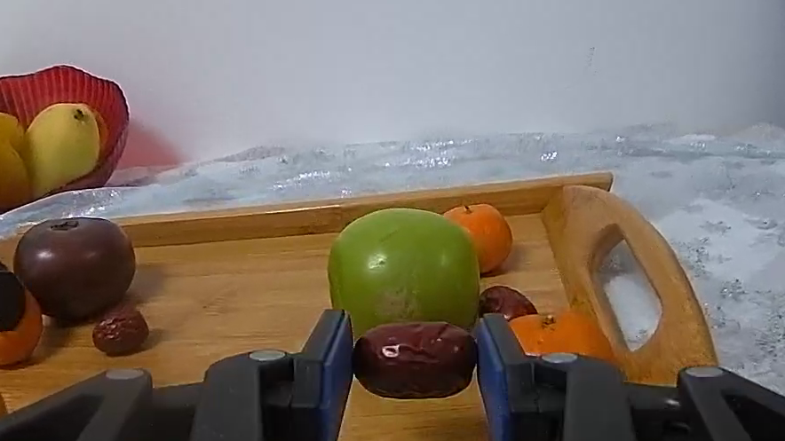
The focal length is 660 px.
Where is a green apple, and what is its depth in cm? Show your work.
Location: (400, 263)
Edge pixels: (329, 275), (477, 265)
Size in pixels = √((477 − 329)² + (275 − 265)²) = 148 px
True size ≈ 5.3 cm
Distance from the camera = focal length × true size / size in pixels = 660 × 5.3 / 148 = 23.6 cm
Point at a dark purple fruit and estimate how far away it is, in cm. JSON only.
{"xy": [405, 358], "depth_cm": 13.6}
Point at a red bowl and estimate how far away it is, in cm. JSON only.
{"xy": [30, 94], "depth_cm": 64.8}
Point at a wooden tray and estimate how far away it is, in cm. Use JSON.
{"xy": [223, 282], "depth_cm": 32.8}
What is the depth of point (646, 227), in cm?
25.6
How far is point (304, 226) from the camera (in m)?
0.37
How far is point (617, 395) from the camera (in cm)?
8.6
